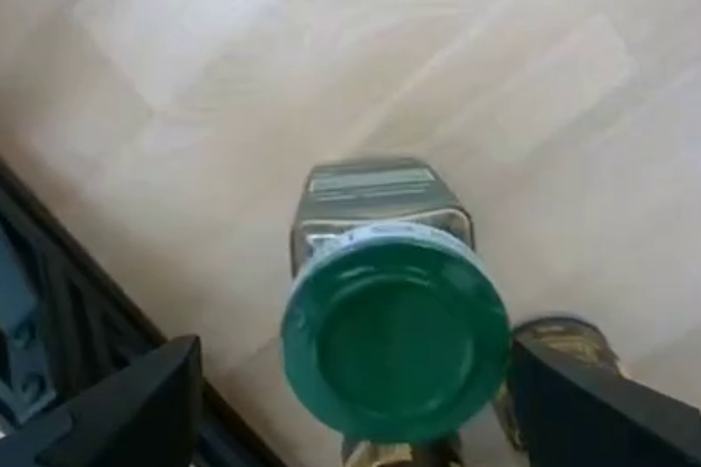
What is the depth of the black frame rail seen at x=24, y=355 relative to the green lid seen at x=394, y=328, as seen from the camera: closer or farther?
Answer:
Farther.
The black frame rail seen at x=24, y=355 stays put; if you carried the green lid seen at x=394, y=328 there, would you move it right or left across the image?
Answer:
Left.
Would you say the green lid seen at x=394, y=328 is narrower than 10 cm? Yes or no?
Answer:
Yes.
